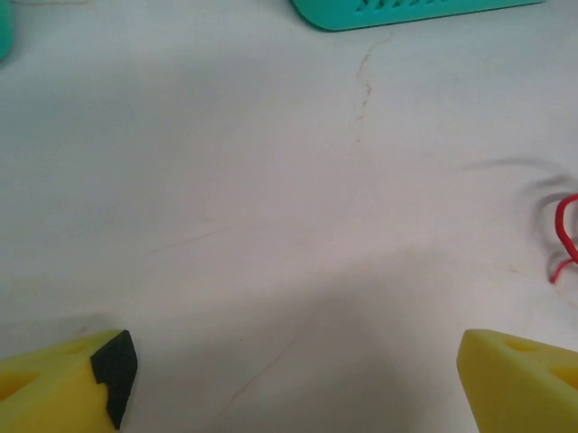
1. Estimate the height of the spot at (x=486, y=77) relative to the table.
Its height is 0.0 centimeters.
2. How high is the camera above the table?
It's 11.0 centimeters up.
